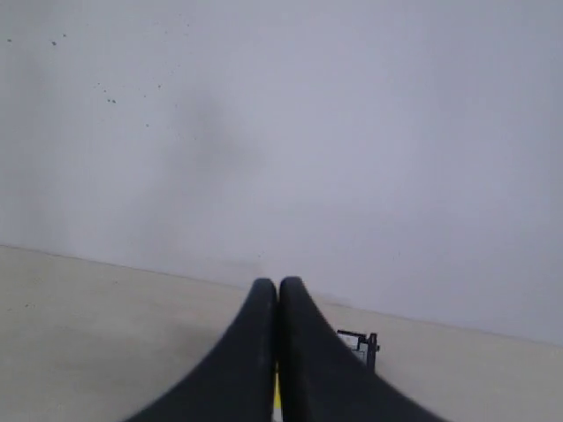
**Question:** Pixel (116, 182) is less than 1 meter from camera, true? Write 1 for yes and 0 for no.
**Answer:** 1

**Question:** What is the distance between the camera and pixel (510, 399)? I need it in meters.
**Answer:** Roughly 0.565 meters

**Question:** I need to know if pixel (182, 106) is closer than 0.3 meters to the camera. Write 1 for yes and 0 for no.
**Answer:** 0

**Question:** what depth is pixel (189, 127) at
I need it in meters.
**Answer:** Roughly 0.714 meters

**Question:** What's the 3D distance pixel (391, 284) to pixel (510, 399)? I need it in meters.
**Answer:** Roughly 0.218 meters

